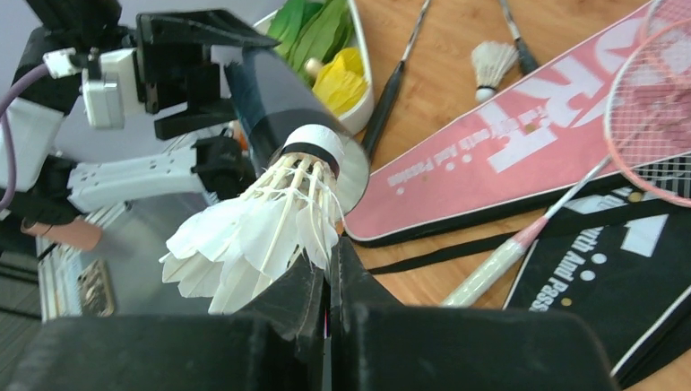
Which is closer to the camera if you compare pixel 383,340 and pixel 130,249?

Pixel 383,340.

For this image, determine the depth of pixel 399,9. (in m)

About 0.762 m.

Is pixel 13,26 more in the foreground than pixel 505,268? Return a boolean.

False

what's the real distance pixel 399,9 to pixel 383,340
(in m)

About 0.829 m.

